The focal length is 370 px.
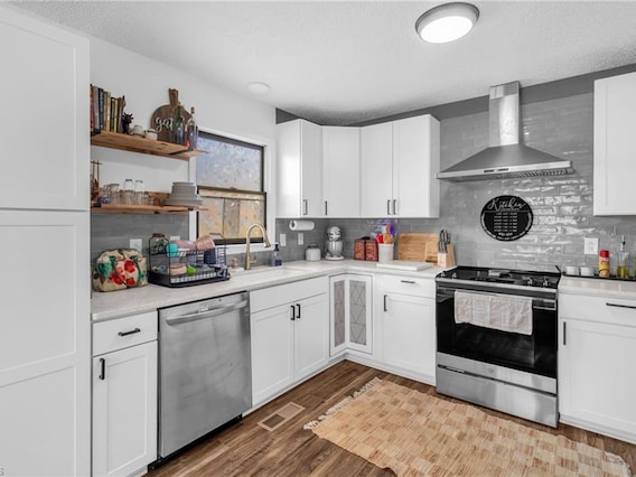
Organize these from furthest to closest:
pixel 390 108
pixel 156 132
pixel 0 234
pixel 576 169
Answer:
pixel 390 108
pixel 576 169
pixel 156 132
pixel 0 234

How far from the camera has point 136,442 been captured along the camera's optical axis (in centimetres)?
186

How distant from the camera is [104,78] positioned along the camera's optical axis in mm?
2311

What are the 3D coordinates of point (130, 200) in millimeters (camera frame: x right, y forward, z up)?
(-1176, 2282, 235)

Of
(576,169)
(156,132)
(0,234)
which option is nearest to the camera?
(0,234)

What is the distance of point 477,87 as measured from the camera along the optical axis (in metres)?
3.11

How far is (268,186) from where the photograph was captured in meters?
3.56

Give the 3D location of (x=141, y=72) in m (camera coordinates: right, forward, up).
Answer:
(-1.21, 2.51, 1.14)

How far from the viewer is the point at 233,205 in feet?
10.7

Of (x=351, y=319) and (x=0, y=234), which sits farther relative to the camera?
(x=351, y=319)

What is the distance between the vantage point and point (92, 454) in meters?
1.71

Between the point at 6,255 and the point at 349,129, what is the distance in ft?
9.95

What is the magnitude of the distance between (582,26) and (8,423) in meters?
3.49

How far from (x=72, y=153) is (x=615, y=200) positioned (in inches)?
128

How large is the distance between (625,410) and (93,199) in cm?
342

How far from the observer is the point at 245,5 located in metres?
1.90

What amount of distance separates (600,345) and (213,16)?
119 inches

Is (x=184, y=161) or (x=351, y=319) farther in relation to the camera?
(x=351, y=319)

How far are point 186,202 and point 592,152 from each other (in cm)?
307

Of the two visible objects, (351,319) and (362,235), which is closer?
(351,319)

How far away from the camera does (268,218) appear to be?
11.7 ft

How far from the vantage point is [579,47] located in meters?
2.40

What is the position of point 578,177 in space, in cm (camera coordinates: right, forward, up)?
(205, 291, 48)
